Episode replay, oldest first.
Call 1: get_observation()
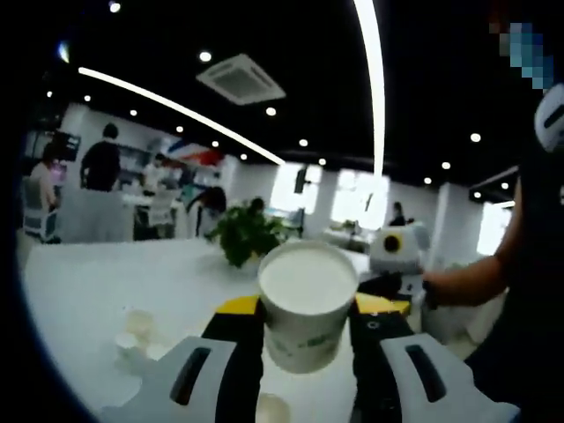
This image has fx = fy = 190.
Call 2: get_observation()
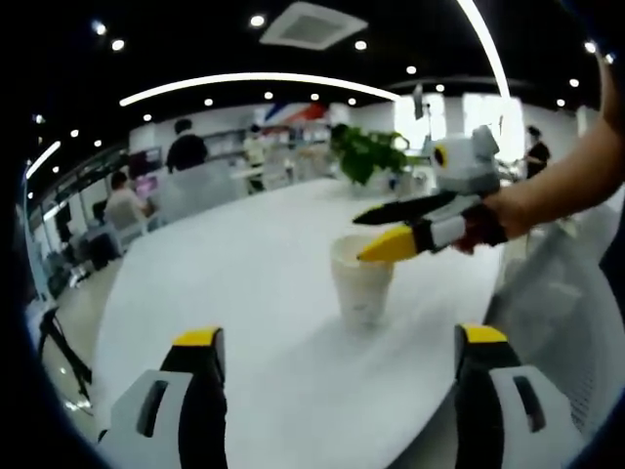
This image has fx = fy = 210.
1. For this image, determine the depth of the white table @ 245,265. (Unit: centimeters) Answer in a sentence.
Relative to the camera, the white table @ 245,265 sits at a depth of 43.3 centimetres.
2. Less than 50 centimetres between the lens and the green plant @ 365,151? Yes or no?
no
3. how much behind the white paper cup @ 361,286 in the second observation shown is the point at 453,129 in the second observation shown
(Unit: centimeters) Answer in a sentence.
The point at 453,129 in the second observation shown is more remote from the camera than the white paper cup @ 361,286 in the second observation shown by 387.9 centimetres.
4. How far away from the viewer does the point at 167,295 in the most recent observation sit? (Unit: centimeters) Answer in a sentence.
The point at 167,295 in the most recent observation sits 33.2 centimetres from the camera.
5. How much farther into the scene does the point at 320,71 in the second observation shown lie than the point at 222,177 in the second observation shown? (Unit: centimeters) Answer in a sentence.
The point at 320,71 in the second observation shown sits deeper in the scene than the point at 222,177 in the second observation shown, by 263.2 centimetres.
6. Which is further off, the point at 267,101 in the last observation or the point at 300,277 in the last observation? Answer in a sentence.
Between the point at 267,101 in the last observation and the point at 300,277 in the last observation, the object deeper in the scene is the point at 267,101 in the last observation.
